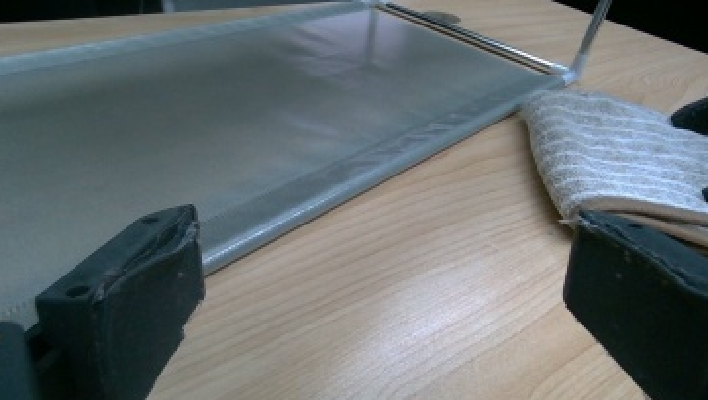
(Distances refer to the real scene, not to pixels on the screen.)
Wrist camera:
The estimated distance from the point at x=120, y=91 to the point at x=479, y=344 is 28.4 centimeters.
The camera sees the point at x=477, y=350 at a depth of 16.9 centimeters.
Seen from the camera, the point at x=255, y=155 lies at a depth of 25.3 centimeters.
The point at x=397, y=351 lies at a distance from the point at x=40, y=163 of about 21.2 centimeters.
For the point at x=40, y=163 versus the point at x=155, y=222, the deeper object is the point at x=40, y=163.
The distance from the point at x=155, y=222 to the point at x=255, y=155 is 17.5 centimeters.
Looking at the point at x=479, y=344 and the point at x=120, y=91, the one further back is the point at x=120, y=91.
